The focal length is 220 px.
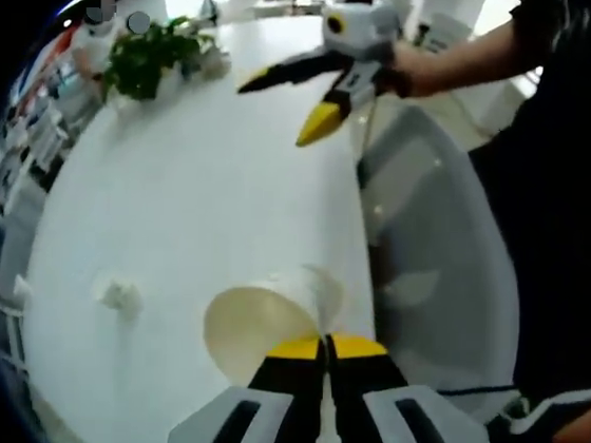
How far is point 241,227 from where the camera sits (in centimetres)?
35.2

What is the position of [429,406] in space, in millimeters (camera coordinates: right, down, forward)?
(37, 54, 40)

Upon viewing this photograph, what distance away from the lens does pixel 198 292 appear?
1.004 feet

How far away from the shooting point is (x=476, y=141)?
5.048 feet

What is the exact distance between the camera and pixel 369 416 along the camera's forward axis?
0.043m

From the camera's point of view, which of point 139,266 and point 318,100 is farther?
point 318,100

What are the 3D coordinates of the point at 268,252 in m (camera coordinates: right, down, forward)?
(-0.040, 0.046, 0.331)

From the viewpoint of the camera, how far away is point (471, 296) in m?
0.183

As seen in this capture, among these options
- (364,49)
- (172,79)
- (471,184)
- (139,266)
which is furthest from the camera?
(172,79)

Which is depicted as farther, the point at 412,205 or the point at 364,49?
the point at 412,205

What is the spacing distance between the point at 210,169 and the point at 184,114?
0.276m

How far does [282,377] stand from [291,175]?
0.356 m

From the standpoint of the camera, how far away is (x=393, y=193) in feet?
1.127

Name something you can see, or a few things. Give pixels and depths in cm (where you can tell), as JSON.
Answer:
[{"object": "white table", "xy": [192, 190], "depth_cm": 39.5}, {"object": "white chair", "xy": [435, 243], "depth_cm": 25.6}, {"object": "potted plant", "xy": [150, 58]}, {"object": "paper cup", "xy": [268, 314], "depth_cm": 9.5}]

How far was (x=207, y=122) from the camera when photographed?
1.619ft

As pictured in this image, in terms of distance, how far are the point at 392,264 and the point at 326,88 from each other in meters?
0.500

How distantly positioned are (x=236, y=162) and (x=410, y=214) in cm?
32.3

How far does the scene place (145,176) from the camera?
1.402 ft
